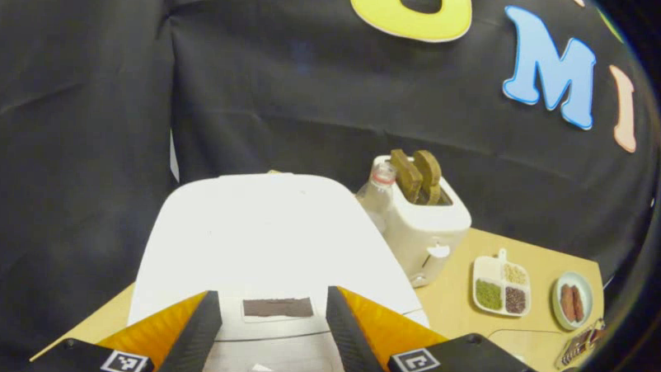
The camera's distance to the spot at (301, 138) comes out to 72.0 cm.
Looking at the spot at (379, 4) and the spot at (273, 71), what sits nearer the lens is the spot at (379, 4).
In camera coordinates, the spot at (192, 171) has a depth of 84.9 cm.
